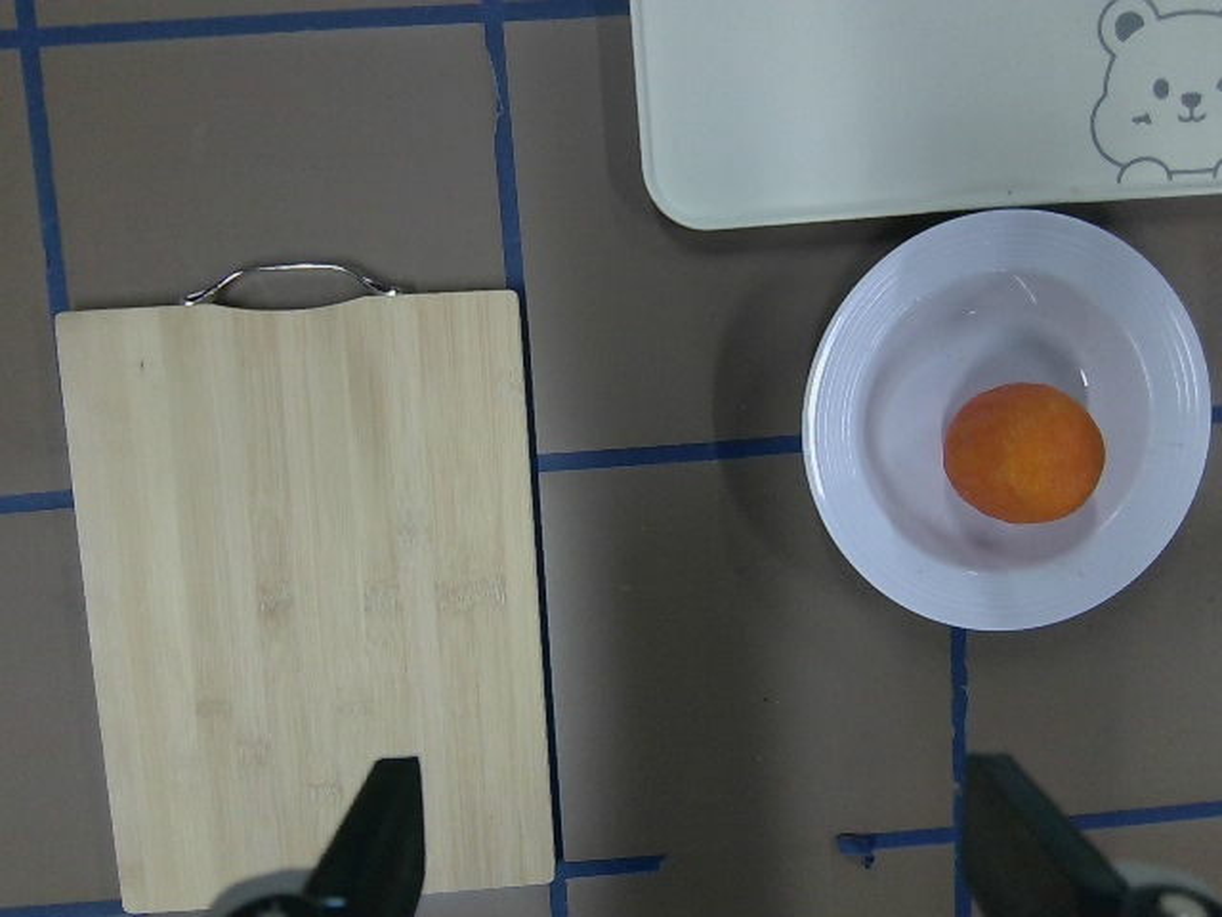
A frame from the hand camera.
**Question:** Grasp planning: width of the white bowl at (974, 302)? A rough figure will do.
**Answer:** 221 mm

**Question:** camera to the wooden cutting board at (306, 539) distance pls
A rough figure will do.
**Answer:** 476 mm

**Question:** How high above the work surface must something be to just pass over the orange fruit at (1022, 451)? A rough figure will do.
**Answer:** 74 mm

